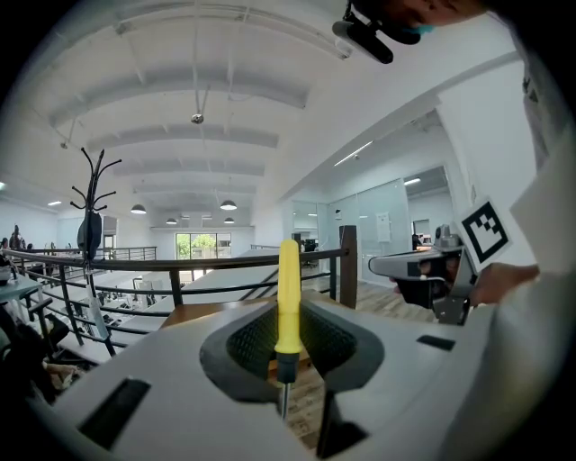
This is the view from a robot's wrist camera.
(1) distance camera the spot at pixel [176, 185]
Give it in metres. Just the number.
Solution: 4.655
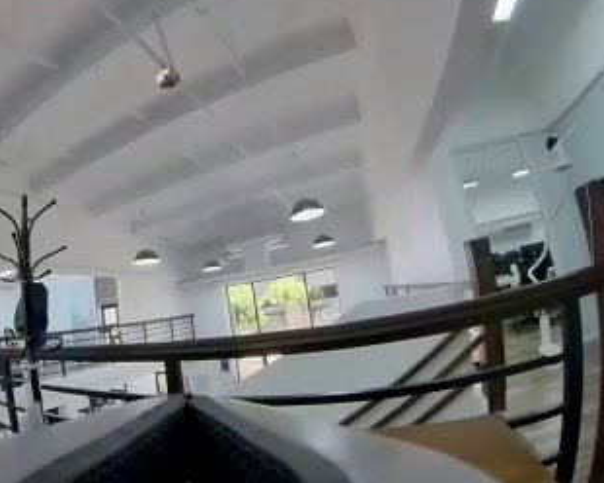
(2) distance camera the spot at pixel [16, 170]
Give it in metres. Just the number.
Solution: 3.439
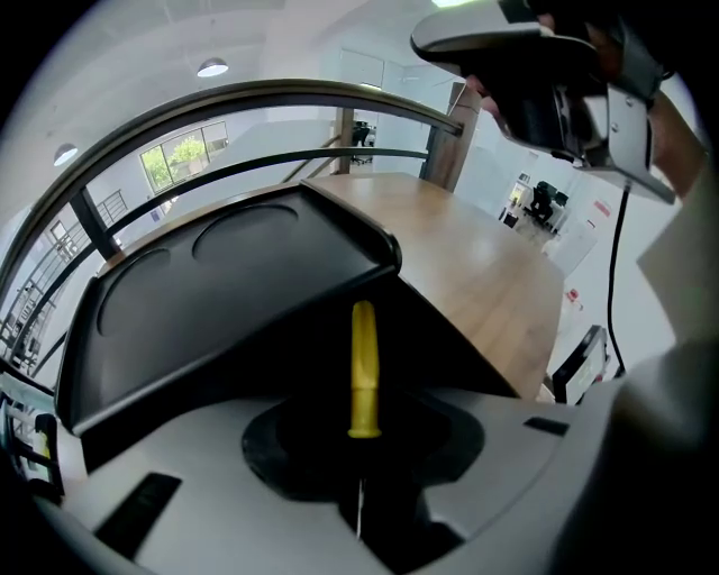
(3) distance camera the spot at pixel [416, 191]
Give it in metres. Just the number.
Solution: 0.422
